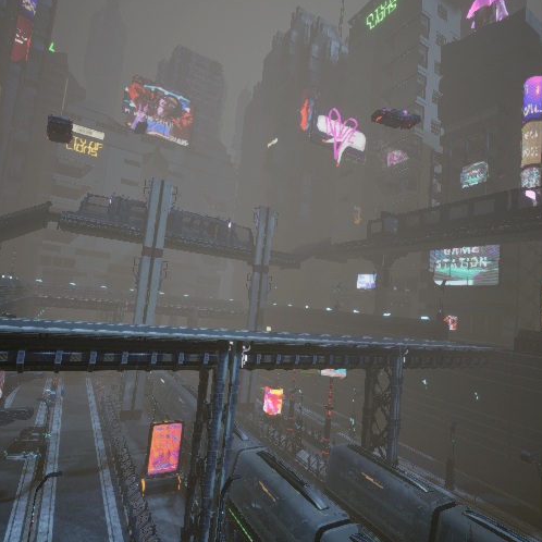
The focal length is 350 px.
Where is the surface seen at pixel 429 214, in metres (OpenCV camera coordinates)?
(23.43, -8.25, 50.90)

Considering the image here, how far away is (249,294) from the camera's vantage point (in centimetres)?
4615

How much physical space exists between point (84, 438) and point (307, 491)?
83.7ft

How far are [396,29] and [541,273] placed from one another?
2248 inches

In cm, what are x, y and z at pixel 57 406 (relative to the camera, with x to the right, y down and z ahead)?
(-2466, 1568, 4074)

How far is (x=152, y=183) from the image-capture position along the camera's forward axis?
40383 millimetres

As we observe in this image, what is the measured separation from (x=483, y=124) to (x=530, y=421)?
128 feet

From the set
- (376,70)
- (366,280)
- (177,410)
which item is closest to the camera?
(177,410)

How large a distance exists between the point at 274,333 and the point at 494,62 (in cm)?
5081

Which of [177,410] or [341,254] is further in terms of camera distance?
[341,254]

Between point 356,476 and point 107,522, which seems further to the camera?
point 356,476

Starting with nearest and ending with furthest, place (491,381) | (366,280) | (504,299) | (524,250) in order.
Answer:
(491,381), (504,299), (524,250), (366,280)

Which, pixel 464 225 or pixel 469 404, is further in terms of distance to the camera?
pixel 464 225

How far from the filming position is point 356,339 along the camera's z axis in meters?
26.6

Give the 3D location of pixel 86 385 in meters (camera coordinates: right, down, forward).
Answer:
(-26.31, 16.45, 50.34)

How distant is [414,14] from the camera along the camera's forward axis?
66.7 m

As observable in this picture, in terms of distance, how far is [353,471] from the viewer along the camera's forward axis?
2401cm

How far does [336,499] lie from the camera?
2266cm

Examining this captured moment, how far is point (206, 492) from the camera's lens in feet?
60.2

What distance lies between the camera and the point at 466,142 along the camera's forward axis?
47.4m

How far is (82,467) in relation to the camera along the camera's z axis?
90.4 feet

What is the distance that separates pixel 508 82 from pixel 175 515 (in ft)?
196

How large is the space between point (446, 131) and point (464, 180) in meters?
11.6
